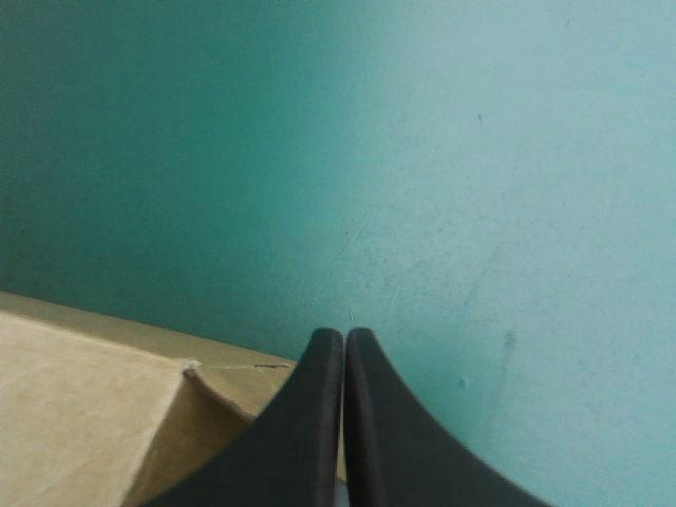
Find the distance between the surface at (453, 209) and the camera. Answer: 0.334 m
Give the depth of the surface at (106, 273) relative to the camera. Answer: 0.367 m
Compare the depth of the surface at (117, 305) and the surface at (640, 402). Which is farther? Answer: The surface at (117, 305)
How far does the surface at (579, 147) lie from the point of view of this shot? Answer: 0.330 m
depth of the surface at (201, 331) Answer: 0.345 m
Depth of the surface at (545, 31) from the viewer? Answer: 0.350 m
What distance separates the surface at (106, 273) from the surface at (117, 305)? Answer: 0.025 m
